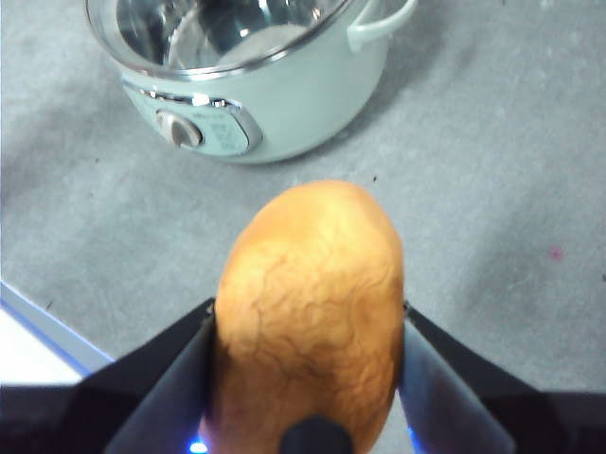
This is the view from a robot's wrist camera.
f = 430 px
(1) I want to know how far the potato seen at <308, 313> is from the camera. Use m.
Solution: approximately 0.094 m
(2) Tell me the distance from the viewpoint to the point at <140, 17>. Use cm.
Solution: approximately 38.3 cm
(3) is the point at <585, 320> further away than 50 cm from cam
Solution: no
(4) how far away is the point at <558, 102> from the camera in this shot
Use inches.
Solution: approximately 15.3 in
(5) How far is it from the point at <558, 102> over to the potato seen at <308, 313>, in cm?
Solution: approximately 39.1 cm
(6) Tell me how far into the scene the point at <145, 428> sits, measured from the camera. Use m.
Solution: approximately 0.081 m
